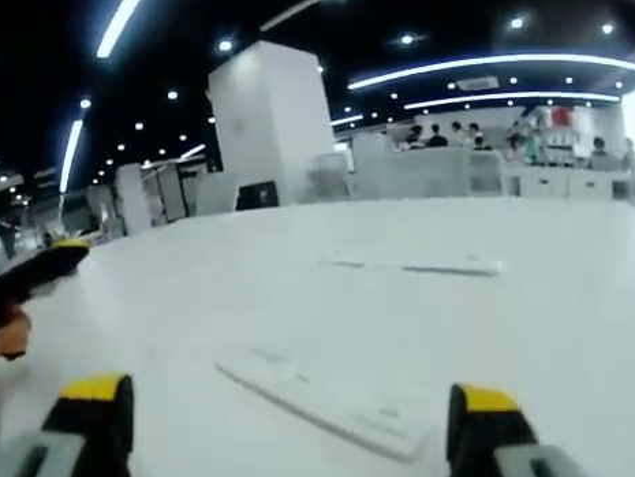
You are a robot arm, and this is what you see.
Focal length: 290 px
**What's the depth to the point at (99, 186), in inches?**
173.6 inches

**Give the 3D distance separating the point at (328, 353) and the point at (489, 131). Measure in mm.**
6530 millimeters

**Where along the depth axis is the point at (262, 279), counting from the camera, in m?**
0.390 meters

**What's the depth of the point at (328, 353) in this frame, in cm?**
20.1 centimeters

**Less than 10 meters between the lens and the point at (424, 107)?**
yes

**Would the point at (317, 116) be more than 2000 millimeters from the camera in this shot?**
yes

